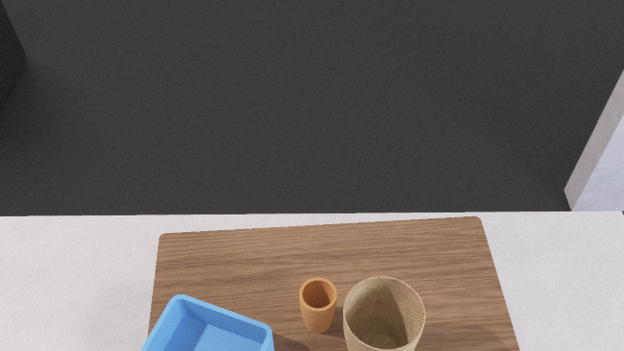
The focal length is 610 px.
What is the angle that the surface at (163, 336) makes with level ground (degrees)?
90

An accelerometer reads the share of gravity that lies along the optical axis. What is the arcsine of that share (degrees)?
50

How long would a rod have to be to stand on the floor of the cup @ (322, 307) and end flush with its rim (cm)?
6.9

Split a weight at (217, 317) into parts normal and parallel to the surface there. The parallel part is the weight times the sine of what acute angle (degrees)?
89

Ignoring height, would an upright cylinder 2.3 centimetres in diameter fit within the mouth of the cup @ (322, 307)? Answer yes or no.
Yes

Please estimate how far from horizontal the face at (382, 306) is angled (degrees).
82

